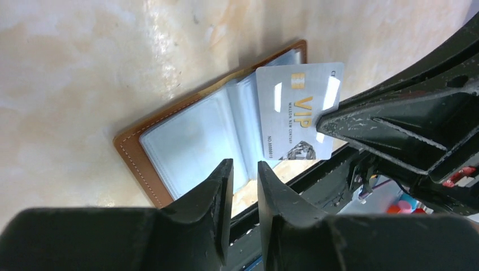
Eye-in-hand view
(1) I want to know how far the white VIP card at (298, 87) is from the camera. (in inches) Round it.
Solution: 6 in
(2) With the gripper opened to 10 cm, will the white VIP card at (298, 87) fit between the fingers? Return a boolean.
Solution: True
